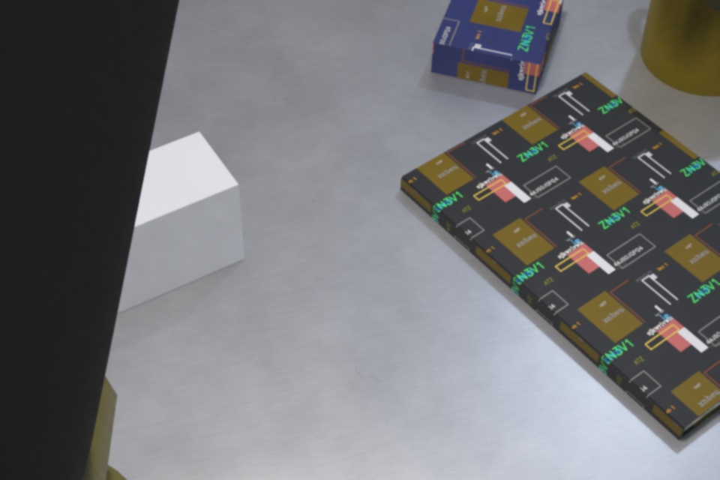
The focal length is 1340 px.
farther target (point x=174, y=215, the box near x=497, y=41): the box near x=497, y=41
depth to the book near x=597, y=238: 829 mm
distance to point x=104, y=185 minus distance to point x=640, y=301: -366 mm
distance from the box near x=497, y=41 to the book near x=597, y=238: 176 mm
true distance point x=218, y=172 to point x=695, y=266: 294 mm
